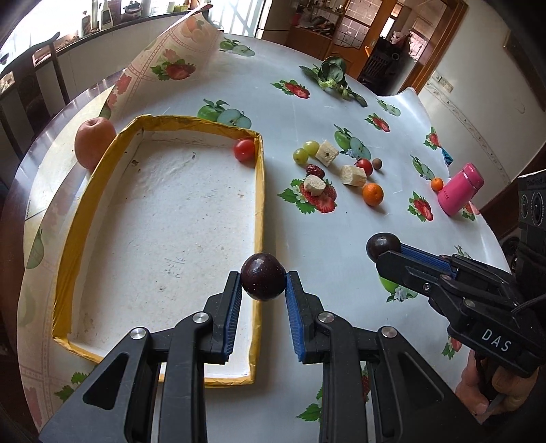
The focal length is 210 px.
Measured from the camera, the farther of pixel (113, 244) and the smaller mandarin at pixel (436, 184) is the smaller mandarin at pixel (436, 184).
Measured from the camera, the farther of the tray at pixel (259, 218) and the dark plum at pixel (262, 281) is the tray.
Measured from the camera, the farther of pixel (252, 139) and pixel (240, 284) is pixel (252, 139).
